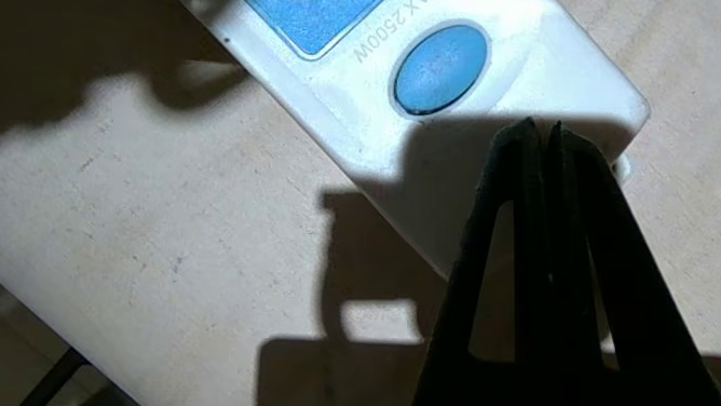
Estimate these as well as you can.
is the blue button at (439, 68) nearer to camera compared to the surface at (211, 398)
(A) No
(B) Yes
B
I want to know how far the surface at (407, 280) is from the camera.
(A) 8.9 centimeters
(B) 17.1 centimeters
B
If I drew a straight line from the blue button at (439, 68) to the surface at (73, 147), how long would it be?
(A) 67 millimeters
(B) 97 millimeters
B
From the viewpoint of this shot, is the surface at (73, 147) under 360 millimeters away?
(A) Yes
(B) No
A
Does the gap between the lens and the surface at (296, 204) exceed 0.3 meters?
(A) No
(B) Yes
A
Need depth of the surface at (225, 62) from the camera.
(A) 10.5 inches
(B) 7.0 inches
B
